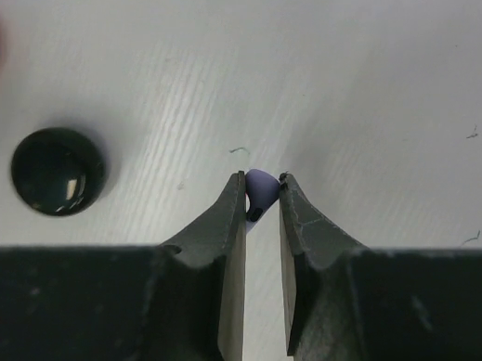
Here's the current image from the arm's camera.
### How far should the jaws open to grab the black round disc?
Around 1.9 in

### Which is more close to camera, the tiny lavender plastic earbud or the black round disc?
The tiny lavender plastic earbud

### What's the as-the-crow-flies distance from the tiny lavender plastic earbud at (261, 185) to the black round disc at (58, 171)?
Around 4.6 in

